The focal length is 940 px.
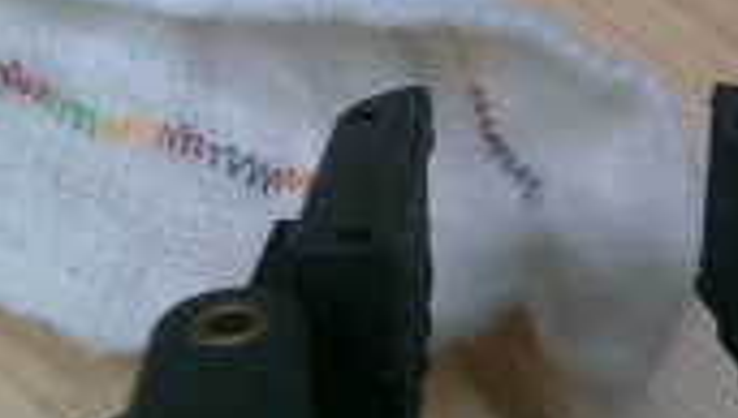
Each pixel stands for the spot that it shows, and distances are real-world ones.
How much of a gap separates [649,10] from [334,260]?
114 mm

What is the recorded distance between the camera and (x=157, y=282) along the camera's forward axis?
0.427 ft

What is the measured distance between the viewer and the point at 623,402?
5.44 inches

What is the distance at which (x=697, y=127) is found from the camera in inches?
6.12

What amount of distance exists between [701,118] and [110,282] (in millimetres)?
98

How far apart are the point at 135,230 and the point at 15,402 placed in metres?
0.029

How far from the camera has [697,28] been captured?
0.536ft

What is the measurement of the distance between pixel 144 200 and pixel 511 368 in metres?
0.057

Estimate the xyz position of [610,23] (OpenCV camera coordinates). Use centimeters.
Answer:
(4.4, -3.3, 16.3)

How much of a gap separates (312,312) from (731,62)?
4.57 inches

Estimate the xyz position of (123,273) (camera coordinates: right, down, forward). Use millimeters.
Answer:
(-32, 8, 131)

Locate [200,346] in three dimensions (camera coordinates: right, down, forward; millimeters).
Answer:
(-11, 9, 68)

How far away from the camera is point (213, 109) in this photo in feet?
0.471

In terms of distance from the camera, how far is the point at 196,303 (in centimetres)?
7.3

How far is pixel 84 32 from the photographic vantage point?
149mm

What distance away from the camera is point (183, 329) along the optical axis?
7.0 cm

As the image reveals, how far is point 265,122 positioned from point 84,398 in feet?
0.149

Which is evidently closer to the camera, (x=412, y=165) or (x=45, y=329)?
(x=412, y=165)

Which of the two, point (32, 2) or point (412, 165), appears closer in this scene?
point (412, 165)

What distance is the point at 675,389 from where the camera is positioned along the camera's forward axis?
138 mm
